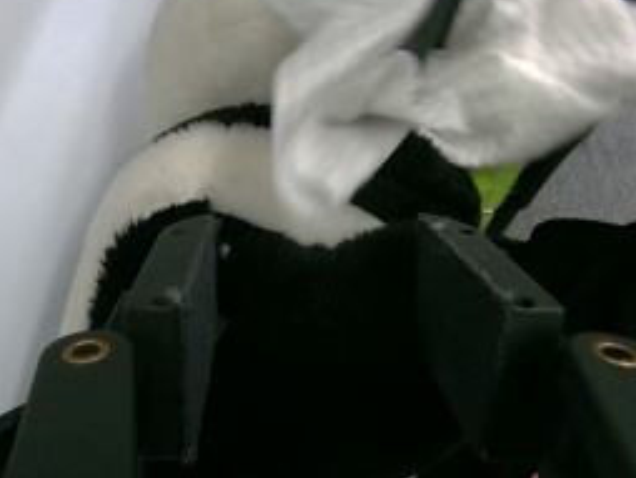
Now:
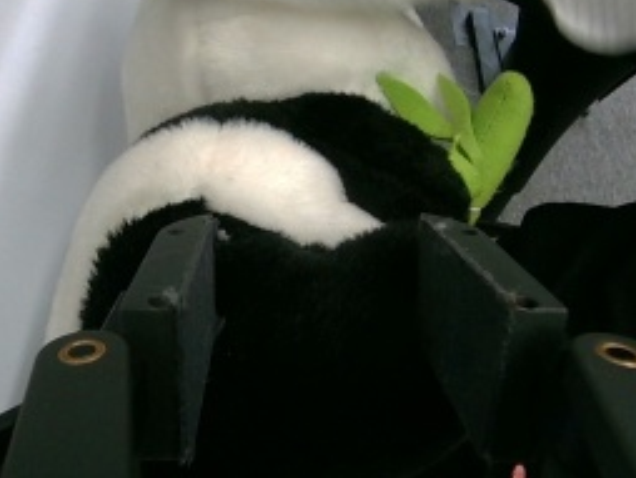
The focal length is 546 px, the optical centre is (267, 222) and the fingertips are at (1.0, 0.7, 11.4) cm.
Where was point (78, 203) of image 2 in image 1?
[93, 206]
